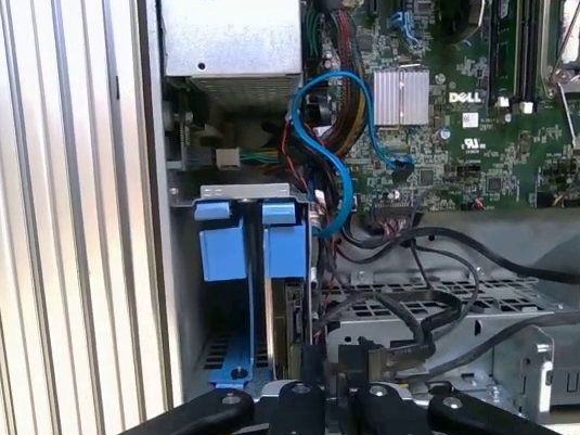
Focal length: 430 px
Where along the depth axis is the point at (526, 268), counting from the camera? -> Looks like 32.5cm.
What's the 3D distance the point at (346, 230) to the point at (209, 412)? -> About 26.6cm, straight-line.
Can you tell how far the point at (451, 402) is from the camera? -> Looks like 10.2cm.
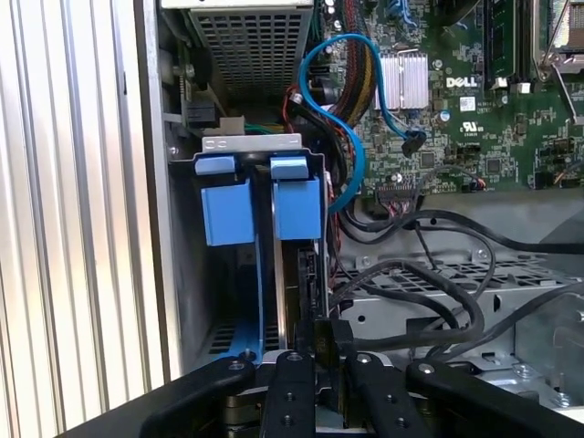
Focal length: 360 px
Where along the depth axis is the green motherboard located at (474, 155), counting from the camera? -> Looks like 30.2cm.
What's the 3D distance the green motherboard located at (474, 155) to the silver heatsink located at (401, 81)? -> About 8.8cm, straight-line.
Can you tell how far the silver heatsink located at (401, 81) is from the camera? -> Looks like 28.8cm.
